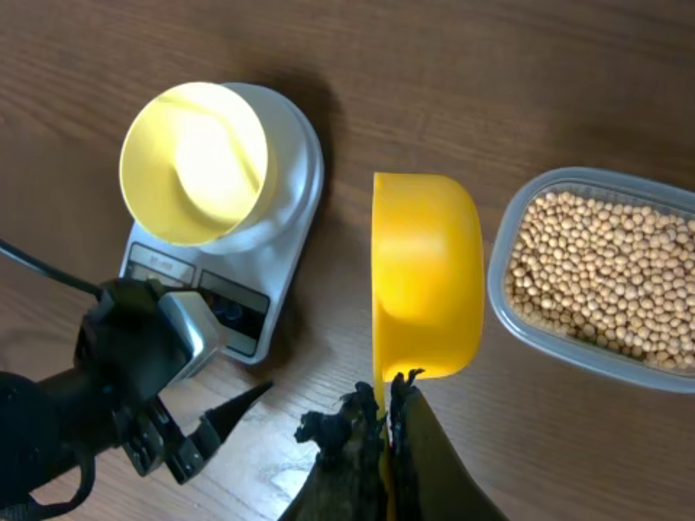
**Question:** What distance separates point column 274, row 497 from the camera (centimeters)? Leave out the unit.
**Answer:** 40.2

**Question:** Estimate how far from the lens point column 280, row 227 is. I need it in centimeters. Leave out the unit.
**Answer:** 37.4

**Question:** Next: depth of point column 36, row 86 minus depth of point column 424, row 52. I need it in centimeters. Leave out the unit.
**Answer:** 9.8

